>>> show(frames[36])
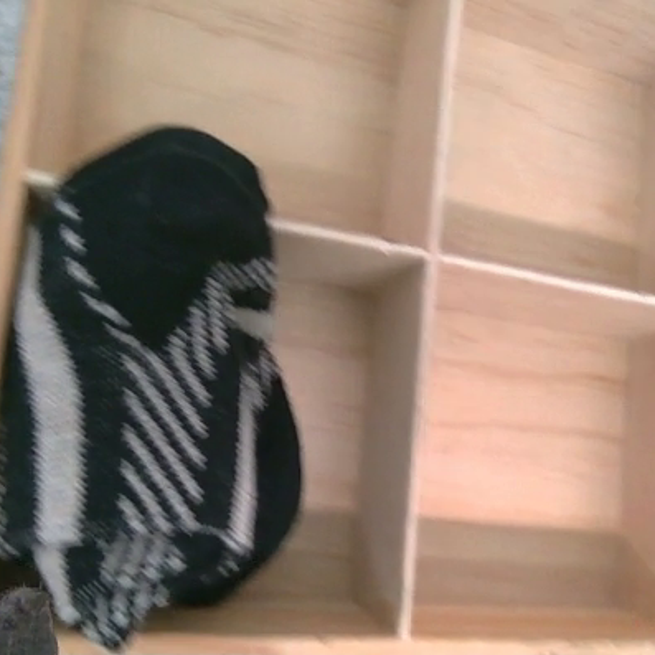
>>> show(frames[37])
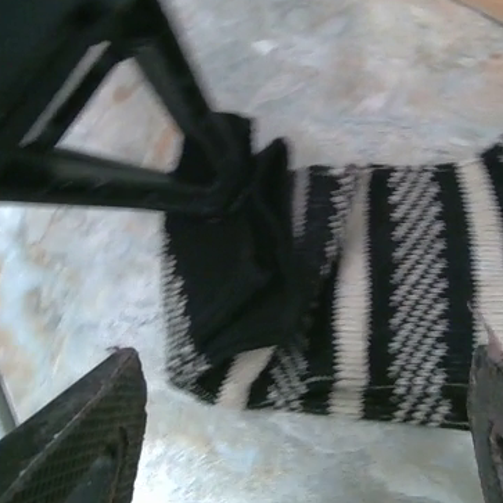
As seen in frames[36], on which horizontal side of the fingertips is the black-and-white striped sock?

Left.

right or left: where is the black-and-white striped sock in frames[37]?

Right.

